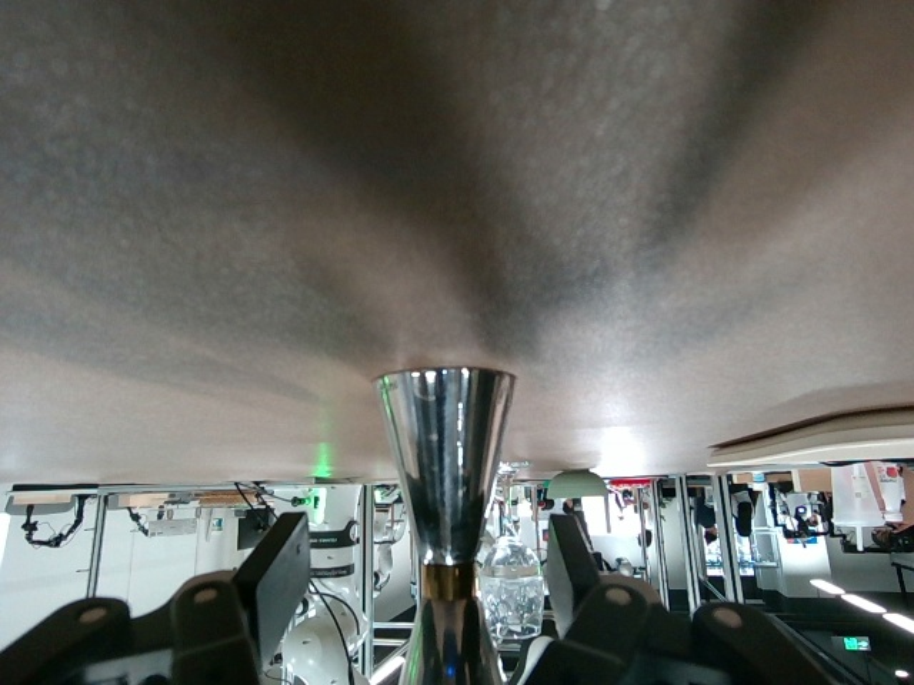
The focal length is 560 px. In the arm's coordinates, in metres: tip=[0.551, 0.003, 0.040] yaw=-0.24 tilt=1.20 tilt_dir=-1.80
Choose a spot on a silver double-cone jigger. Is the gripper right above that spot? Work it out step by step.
Silver double-cone jigger: pixel (444, 457)
Spot straight below the gripper: (421, 395)
Offset right in the image ~ 0.008 m
Offset up in the image ~ 0.027 m, ignoring height (the point only appears below the landing spot because of the viewpoint)
Image right, in the arm's axes = (cos(yaw), sin(yaw)) = (cos(-0.24), sin(-0.24)) = (0.971, -0.238)
Image up, in the arm's axes = (-sin(yaw), cos(yaw)) = (0.238, 0.971)
Move = offset right * image right + offset up * image up = 0.008 * (0.971, -0.238) + 0.027 * (0.238, 0.971) = (0.014, 0.024) m
Goal = tip + move = (0.551, 0.003) + (0.014, 0.024) = (0.565, 0.027) m
Length of the move = sqrt(0.014**2 + 0.024**2) = 0.028 m
Lined up (within 0.02 m)? 0.028 >= 0.02, so no
